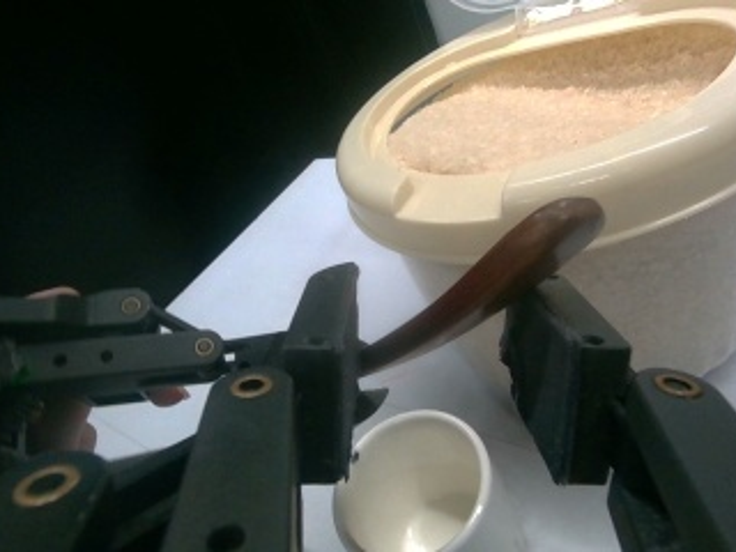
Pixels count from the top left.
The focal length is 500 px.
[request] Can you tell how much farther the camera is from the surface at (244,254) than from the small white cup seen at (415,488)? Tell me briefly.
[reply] It's 317 mm farther away.
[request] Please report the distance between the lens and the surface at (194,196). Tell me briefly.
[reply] That's 1251 mm.
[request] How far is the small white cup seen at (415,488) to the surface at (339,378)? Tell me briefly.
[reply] 175 mm
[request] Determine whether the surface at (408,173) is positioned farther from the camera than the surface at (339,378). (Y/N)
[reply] Y
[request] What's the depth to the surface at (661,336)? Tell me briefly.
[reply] About 191 mm.
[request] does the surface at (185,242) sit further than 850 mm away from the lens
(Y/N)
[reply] Y
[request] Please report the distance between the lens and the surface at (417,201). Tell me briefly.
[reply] It's about 182 mm away.
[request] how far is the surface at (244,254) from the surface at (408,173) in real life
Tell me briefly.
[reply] Around 381 mm, point to point.
